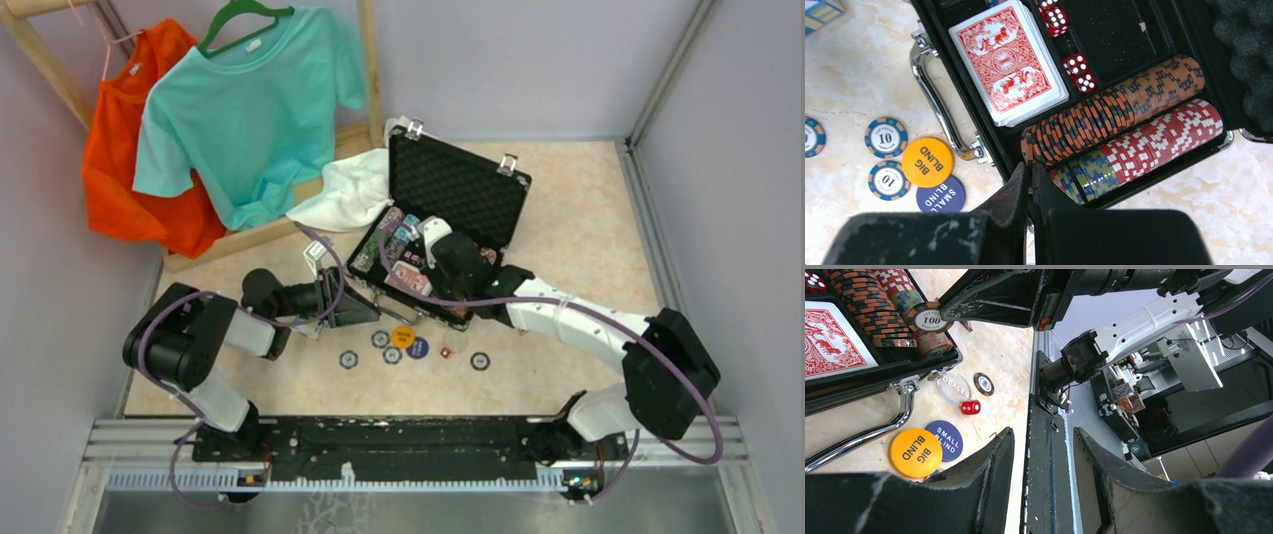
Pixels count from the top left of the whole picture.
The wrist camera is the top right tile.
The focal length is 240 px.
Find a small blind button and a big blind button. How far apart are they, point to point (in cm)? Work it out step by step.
Small blind button: at (939, 194), depth ≈ 23.6 cm
Big blind button: at (927, 161), depth ≈ 23.0 cm
Gap across the image ≈ 3.4 cm
Depth gap = 23.6 − 23.0 = 0.6 cm
Distance = √(gap across the image² + depth gap²) = √(3.4² + 0.6²) = 3.5 cm
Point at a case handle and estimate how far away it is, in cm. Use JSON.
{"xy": [935, 99], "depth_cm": 22.4}
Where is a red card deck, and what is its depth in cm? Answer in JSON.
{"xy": [1006, 61], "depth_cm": 20.3}
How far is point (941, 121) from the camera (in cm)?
22.5
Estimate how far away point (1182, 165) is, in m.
0.215
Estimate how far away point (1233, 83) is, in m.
0.204
